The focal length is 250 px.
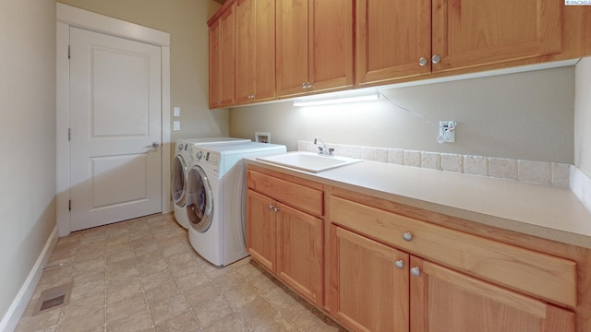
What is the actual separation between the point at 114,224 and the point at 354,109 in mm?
2810

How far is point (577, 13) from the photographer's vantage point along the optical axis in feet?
2.70

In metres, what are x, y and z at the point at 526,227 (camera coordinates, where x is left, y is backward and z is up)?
(-0.65, -0.70, -0.17)

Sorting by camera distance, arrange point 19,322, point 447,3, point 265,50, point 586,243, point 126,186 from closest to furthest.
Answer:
point 586,243, point 447,3, point 19,322, point 265,50, point 126,186

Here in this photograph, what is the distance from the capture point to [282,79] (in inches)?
76.5

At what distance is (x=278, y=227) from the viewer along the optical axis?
5.27 ft

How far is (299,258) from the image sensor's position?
58.1 inches

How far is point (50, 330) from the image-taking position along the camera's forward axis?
4.37 feet

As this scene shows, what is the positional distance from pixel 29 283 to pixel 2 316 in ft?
1.34

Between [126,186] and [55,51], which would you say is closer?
[55,51]

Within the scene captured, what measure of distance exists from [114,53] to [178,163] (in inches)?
53.6

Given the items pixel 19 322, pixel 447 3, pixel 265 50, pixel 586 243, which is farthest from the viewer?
pixel 265 50

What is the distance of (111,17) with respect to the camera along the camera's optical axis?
2600mm

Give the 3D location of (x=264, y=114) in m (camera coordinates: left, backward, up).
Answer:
(0.35, -2.84, 0.58)

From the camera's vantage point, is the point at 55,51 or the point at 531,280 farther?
the point at 55,51

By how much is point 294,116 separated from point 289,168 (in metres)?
1.03

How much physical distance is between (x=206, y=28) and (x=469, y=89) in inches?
123

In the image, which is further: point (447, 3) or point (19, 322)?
point (19, 322)

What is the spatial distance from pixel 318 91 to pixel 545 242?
4.33ft

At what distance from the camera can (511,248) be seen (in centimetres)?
74

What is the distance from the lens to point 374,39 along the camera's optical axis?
52.7 inches

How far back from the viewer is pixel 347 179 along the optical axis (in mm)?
1236

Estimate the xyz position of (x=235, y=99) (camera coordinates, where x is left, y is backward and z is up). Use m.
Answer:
(0.63, -2.61, 0.70)
